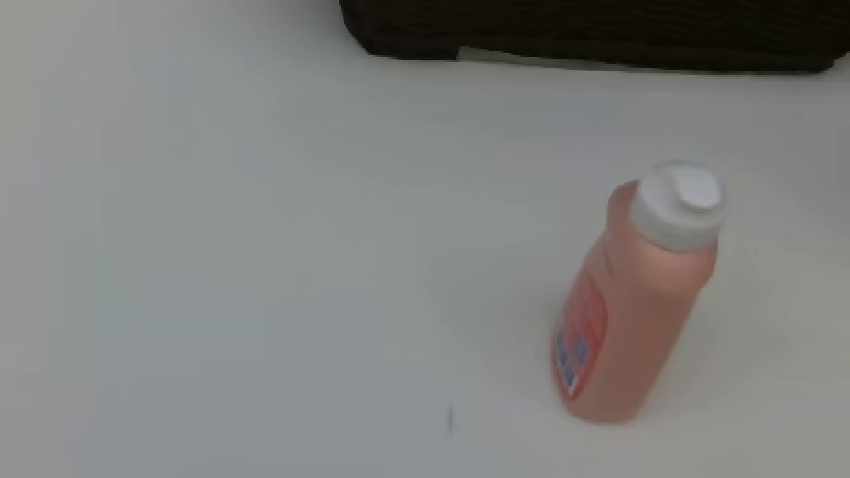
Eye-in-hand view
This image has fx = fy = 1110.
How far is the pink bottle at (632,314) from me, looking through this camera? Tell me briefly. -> About 35.5 cm from the camera.
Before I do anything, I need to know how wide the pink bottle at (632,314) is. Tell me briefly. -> Maybe 3.8 cm.
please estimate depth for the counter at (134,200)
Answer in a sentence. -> Its depth is about 47.7 cm.
